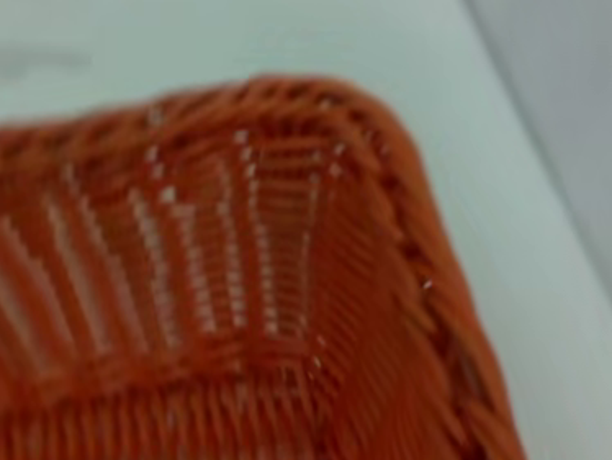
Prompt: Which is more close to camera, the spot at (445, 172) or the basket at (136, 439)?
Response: the basket at (136, 439)

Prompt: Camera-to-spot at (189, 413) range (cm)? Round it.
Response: about 31 centimetres

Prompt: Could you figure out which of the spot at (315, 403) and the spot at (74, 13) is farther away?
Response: the spot at (74, 13)

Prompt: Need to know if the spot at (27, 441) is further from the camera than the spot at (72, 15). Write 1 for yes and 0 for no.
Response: 0

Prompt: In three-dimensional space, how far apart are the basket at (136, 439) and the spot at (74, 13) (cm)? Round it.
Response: about 20 centimetres

